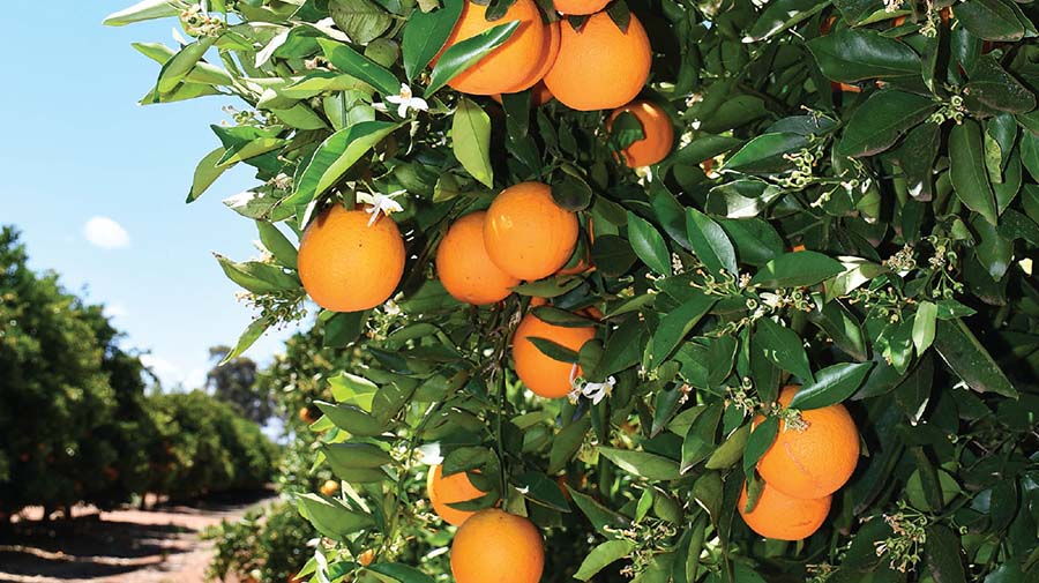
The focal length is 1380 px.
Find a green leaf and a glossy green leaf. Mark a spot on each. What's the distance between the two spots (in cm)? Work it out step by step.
Green leaf: at (862, 55), depth ≈ 97.9 cm
Glossy green leaf: at (472, 141), depth ≈ 101.1 cm
Offset across the image ≈ 28.4 cm
Depth offset = 101.1 − 97.9 = 3.2 cm
Distance = √(offset across the image² + depth offset²) = √(28.4² + 3.2²) = 28.6 cm
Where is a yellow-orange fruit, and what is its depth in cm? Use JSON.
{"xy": [350, 260], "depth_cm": 107.2}
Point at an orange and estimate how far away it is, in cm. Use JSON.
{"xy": [812, 451], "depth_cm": 103.1}
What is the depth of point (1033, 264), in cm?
115.2
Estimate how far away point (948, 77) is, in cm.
97.8
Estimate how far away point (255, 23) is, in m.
1.022
